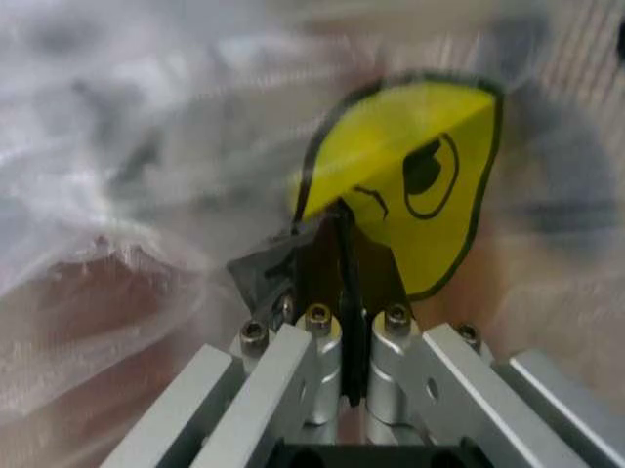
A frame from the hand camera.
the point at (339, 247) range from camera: 11.3 centimetres
